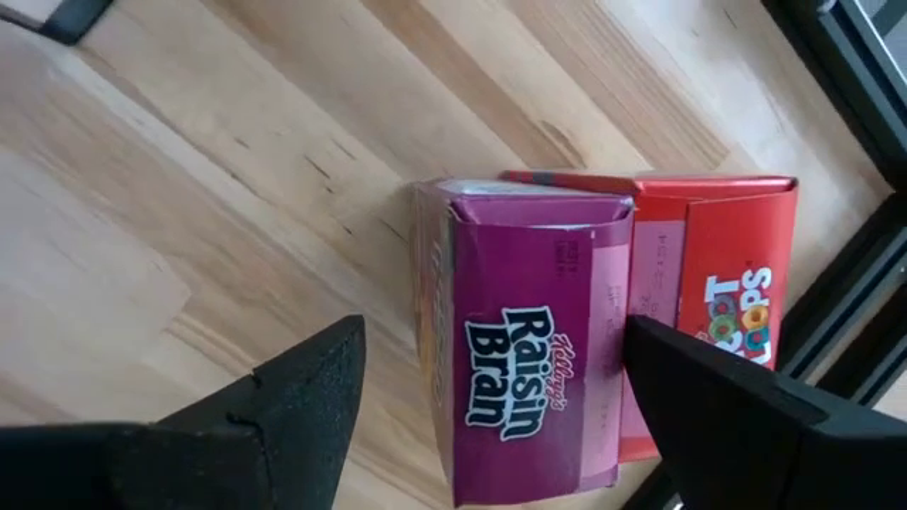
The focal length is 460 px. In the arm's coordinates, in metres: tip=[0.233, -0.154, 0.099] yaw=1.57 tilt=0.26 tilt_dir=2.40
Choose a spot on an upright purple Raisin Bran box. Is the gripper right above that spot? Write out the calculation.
Upright purple Raisin Bran box: at (532, 353)
Going straight down, the gripper lands at: (507, 333)
Offset right in the picture ≈ 0.002 m
Offset up in the picture ≈ 0.000 m
Picture right, in the arm's axes = (cos(yaw), sin(yaw)) = (cos(1.57), sin(1.57)) = (0.001, 1.000)
Picture up, in the arm's axes = (-sin(yaw), cos(yaw)) = (-1.000, 0.001)
Move = offset right * picture right + offset up * picture up = 0.002 * (0.001, 1.000) + 0.000 * (-1.000, 0.001) = (0.000, 0.002) m
Target = tip + move = (0.233, -0.154) + (0.000, 0.002) = (0.233, -0.152) m
Distance to move = sqrt(0.000^2 + 0.002^2) = 0.002 m
Lined up (within 0.02 m)? 0.002 < 0.02, so yes
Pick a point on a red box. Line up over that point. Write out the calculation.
Red box: at (716, 306)
Going straight down, the gripper lands at: (507, 333)
Offset right in the picture ≈ 0.054 m
Offset up in the picture ≈ 0.005 m
Picture right, in the arm's axes = (cos(yaw), sin(yaw)) = (cos(1.57), sin(1.57)) = (0.001, 1.000)
Picture up, in the arm's axes = (-sin(yaw), cos(yaw)) = (-1.000, 0.001)
Move = offset right * picture right + offset up * picture up = 0.054 * (0.001, 1.000) + 0.005 * (-1.000, 0.001) = (-0.005, 0.054) m
Target = tip + move = (0.233, -0.154) + (-0.005, 0.054) = (0.228, -0.100) m
Distance to move = sqrt((-0.005)^2 + 0.054^2) = 0.054 m
Lined up already (within 0.02 m)? 0.054 >= 0.02, so no
